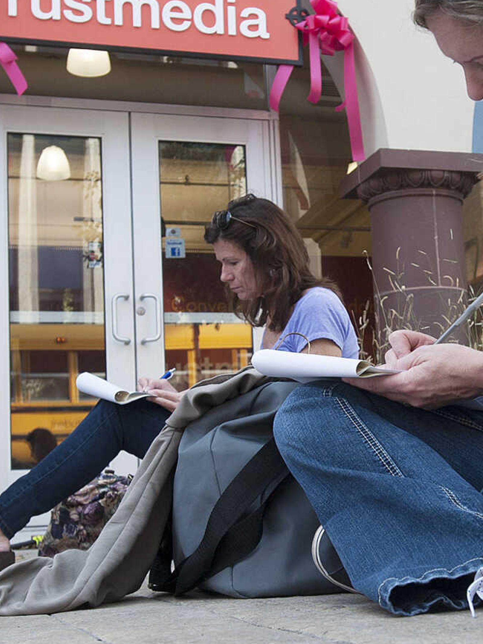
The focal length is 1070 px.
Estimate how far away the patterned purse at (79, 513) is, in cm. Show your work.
Edge pixels: (110, 470), (50, 557)
Actual size ≈ 29.8 cm
Apparent size = √((110 − 50)² + (557 − 470)²) = 106 px
Depth = focal length × actual size / apparent size = 1070 × 29.8 / 106 = 300.8 cm
